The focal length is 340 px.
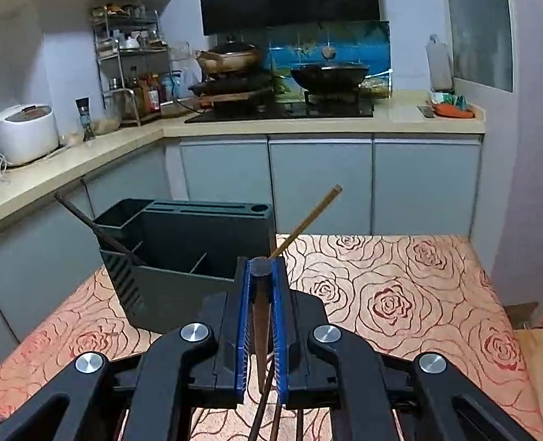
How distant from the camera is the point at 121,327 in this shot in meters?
0.42

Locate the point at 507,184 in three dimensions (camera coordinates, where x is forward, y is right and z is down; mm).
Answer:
(752, 644, -80)

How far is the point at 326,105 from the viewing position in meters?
1.30

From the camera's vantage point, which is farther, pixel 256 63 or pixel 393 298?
pixel 256 63

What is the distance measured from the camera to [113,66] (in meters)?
1.34

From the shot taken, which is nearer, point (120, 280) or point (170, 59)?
point (120, 280)

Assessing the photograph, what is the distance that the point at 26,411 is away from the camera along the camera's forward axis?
0.05 metres

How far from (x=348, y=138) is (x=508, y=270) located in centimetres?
67.9

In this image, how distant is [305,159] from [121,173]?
2.087 ft

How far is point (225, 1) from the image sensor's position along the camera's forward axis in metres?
1.33

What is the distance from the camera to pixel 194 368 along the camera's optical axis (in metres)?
0.07

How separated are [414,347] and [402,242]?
9.56 inches

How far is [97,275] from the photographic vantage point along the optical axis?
1.788 feet

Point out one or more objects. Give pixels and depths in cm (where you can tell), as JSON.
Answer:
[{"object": "dark chopstick", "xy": [261, 331]}, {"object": "holder", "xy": [187, 255], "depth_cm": 38.8}, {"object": "brown chopstick", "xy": [310, 219], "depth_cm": 25.2}]

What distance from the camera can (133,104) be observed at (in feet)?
4.39

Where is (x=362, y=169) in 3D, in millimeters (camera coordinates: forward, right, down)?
(1104, 308, -170)

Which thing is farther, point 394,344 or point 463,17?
point 463,17

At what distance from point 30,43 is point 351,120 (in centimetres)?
133.3
